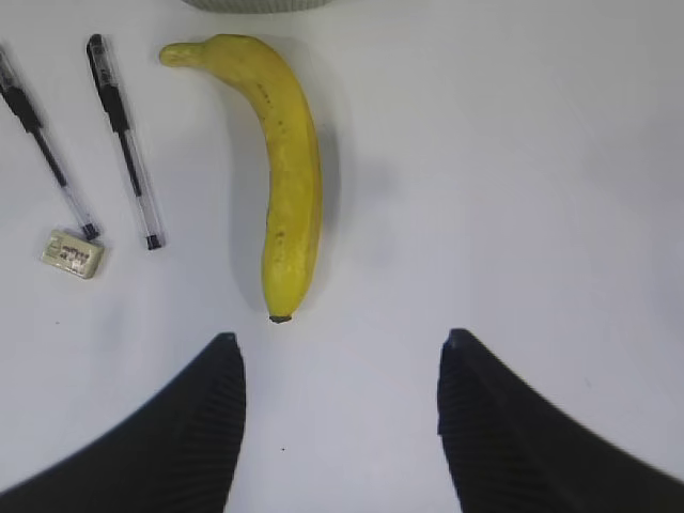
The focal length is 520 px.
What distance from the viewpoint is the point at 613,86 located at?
0.369m

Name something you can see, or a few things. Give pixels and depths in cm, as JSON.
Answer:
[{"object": "banana", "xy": [291, 161], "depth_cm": 31.9}]

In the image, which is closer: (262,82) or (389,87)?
(262,82)

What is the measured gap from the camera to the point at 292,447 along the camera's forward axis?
34.0 cm

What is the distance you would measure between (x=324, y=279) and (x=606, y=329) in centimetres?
19.1

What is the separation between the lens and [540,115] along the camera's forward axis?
366 millimetres

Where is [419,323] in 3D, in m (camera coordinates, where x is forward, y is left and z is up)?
(0.349, -0.050, -0.058)

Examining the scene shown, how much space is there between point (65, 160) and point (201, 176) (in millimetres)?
90

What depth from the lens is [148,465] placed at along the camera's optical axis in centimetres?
6.8

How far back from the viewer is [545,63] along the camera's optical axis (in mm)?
370

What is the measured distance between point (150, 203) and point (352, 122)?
14.7 cm

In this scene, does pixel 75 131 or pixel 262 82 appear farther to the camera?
pixel 75 131

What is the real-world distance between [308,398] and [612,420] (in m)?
0.200

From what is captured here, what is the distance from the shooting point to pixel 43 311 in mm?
344

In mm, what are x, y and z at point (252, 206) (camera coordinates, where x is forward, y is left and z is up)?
(354, 62, 20)

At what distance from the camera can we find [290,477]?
0.339 m

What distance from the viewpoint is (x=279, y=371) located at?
0.344 metres

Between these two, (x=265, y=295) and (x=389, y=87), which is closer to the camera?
(x=265, y=295)
